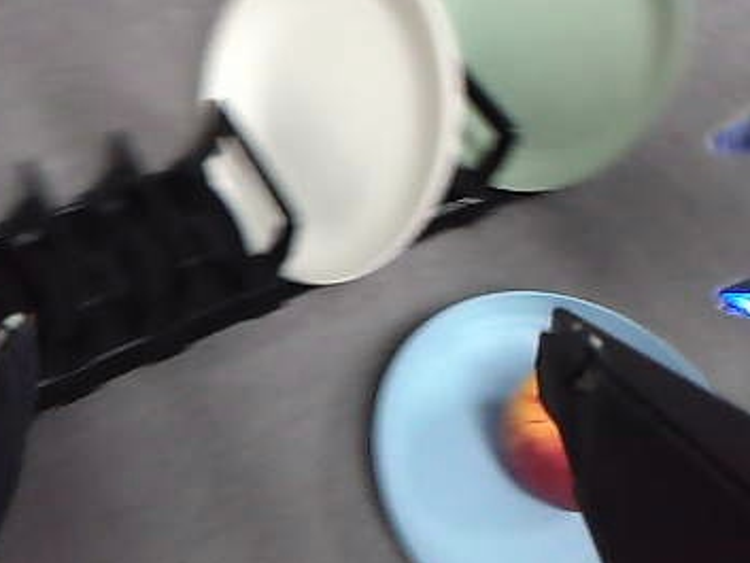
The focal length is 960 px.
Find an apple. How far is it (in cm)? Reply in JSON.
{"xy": [534, 447], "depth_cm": 48.7}
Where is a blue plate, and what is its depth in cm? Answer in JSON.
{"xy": [504, 557], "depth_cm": 49.0}
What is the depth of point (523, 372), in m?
0.559
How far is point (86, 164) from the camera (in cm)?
63.3
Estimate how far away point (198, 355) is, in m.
0.554
